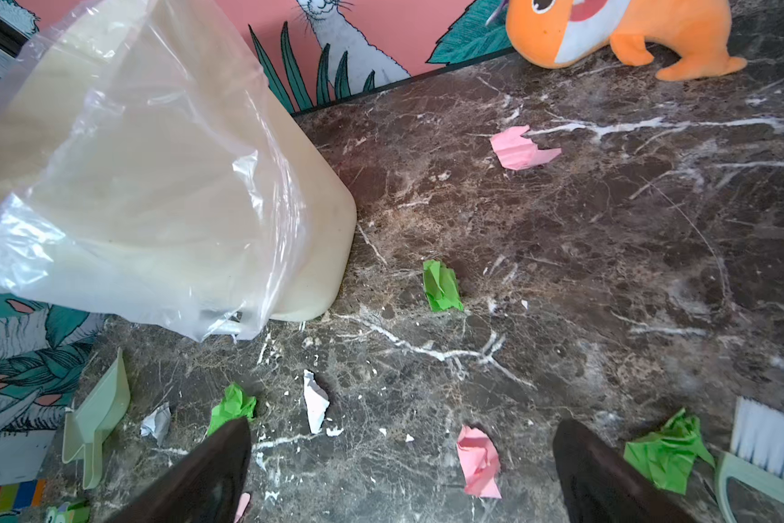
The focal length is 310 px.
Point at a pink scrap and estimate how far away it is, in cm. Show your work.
Location: (479, 464)
Edges: (460, 465), (499, 459)
Span in the image = √((499 - 460)² + (465 - 459)²) = 39 px
Actual span ≈ 3.3 cm
Distance from the camera = focal length · actual span / span in the image = 310 · 3.3 / 39 = 26.2 cm
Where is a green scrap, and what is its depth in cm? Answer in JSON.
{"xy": [666, 454], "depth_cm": 21.2}
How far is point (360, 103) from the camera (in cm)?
50.0
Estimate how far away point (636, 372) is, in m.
0.244
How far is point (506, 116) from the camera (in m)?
0.378
